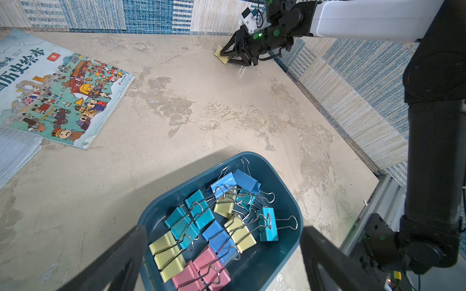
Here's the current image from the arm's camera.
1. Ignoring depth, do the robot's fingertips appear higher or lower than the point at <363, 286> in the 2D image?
higher
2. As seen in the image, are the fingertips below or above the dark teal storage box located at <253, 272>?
above
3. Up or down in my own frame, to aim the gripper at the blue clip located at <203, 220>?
down
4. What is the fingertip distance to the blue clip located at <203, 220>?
18.9 cm
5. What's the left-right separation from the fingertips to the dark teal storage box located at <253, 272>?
right by 4.2 cm
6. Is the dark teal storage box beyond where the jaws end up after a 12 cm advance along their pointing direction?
no
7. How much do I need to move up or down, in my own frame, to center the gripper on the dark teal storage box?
down by 18.9 cm
